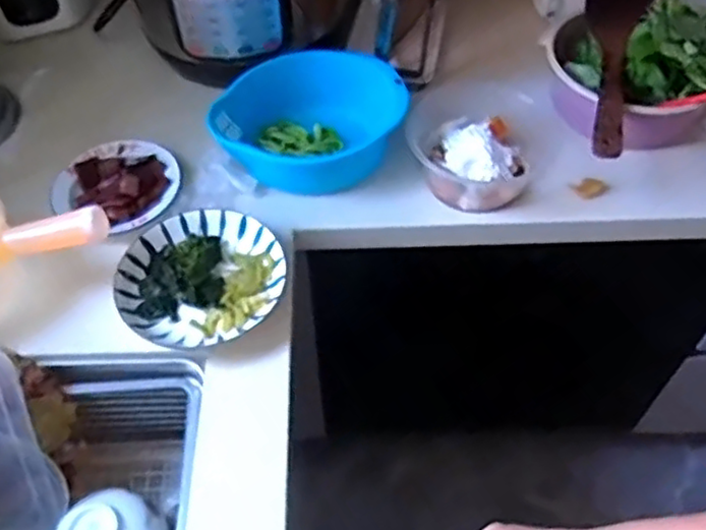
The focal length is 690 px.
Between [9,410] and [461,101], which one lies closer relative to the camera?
[9,410]

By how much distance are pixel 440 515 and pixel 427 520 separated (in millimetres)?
30

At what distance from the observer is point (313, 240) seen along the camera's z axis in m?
0.836

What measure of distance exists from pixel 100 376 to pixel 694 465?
4.148ft

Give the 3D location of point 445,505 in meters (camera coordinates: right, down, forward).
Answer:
(0.193, 0.505, 1.486)

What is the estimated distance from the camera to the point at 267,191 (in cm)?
84.8

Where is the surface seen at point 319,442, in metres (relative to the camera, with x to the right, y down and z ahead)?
(-0.070, 0.369, 1.455)

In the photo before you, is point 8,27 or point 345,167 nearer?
point 345,167

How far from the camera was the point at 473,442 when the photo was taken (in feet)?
4.906

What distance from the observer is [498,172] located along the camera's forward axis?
82.6cm

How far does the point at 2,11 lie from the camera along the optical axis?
1007 mm

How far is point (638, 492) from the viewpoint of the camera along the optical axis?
4.837 ft

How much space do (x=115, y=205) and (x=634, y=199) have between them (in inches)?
24.66

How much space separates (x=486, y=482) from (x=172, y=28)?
1105 mm

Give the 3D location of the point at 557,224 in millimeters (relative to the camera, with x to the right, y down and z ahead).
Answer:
(244, -49, 838)

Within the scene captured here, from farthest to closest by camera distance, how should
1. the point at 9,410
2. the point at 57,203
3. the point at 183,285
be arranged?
the point at 57,203, the point at 183,285, the point at 9,410

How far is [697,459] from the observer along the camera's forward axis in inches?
58.38

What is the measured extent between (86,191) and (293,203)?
0.840 ft

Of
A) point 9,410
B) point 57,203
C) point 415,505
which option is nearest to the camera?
point 9,410

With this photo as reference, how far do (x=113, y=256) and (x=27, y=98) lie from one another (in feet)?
1.185

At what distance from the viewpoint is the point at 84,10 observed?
1066mm

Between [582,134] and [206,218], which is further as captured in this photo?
[582,134]

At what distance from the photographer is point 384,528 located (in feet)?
4.812
